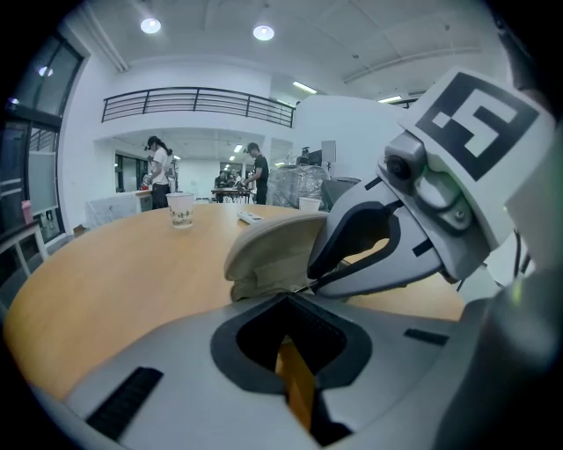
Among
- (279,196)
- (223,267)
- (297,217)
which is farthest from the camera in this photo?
(279,196)

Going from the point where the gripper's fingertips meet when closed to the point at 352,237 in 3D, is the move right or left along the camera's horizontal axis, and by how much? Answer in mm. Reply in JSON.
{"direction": "right", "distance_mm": 59}

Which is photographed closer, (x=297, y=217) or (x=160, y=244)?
(x=297, y=217)

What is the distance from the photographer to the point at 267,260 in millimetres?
141

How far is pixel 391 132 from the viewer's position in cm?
139.0

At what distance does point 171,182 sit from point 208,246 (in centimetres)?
226.7

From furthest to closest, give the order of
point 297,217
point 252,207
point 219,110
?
point 219,110, point 252,207, point 297,217

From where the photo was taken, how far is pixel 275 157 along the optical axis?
402.1 cm

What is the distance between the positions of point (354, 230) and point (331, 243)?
0.087ft

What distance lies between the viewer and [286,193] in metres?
1.259

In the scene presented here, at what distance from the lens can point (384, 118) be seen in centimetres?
142.1

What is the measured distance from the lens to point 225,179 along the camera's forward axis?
444.2 cm

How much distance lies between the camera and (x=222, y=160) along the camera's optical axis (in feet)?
14.885

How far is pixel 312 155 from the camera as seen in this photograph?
2497 mm

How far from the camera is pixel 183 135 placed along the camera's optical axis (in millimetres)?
2785

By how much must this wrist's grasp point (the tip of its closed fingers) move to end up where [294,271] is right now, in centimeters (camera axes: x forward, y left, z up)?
(4.2, -0.5, -0.1)

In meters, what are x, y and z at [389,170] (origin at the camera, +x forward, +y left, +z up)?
(0.076, -0.075, 0.039)

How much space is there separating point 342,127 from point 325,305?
294.7 cm

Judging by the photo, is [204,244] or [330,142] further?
[330,142]

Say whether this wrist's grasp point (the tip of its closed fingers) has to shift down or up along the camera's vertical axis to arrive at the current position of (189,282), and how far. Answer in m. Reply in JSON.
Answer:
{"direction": "down", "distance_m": 0.021}

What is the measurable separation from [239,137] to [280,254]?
432.9cm

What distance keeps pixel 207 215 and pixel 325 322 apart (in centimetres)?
47.9

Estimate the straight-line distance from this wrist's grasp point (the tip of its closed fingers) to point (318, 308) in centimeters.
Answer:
3.6

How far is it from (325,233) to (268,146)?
405.1cm

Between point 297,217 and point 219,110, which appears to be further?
point 219,110

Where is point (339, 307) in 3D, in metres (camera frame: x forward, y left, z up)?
(0.076, -0.037, -0.055)

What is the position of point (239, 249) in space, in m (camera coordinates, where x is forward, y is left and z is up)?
(0.114, 0.039, -0.022)
